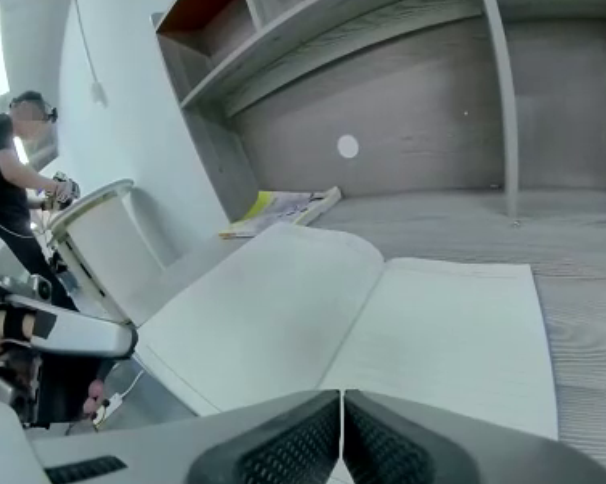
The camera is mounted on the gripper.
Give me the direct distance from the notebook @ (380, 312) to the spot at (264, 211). The distance is about 0.50 m.
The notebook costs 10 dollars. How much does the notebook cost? The notebook costs 10 dollars.
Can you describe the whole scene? A gripper is held over an open book with blank-looking pages on a grey desk with shelves above it. Another book or magazine with some yellow on its cover lies further back. On the left, a person in dark clothes stands near a white wall, with some equipment in front of them.
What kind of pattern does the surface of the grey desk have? Wood grain
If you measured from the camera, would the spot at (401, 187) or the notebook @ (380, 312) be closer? The notebook @ (380, 312) is the nearer one.
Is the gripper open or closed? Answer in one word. Closed
